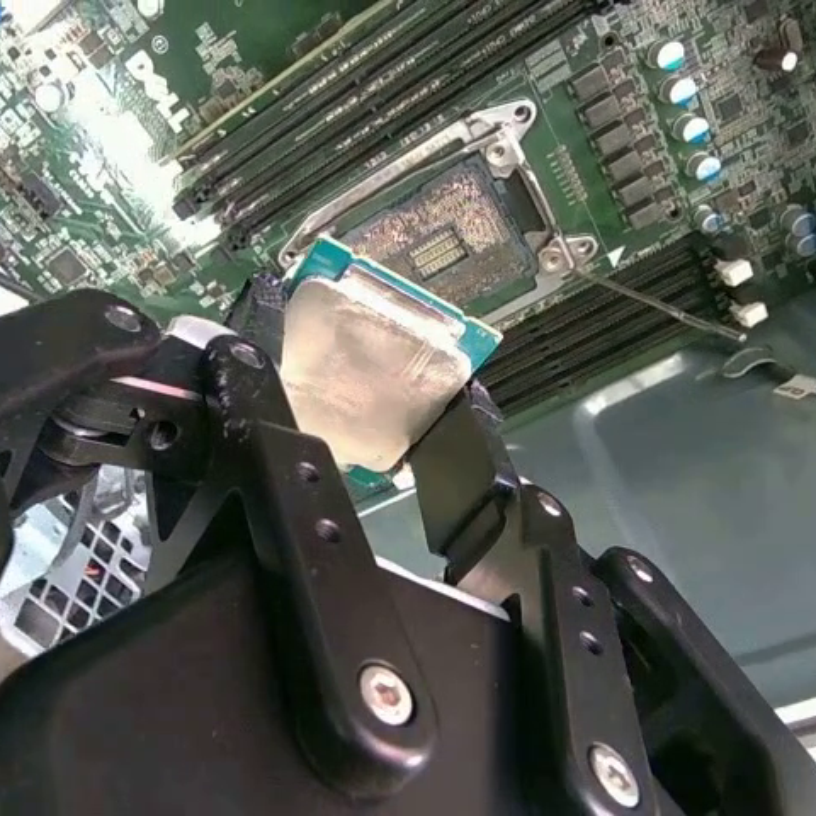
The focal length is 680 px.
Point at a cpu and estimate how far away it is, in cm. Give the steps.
Pixel: (373, 366)
Edge pixels: (283, 318), (442, 411)
Size in the image = sqrt((442 - 283)^2 + (411 - 318)^2) = 184 px
True size ≈ 4.1 cm
Distance from the camera = focal length * true size / size in the image = 680 * 4.1 / 184 = 15.2 cm
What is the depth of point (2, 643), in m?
0.062
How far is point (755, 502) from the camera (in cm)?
21.3
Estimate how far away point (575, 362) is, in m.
0.275
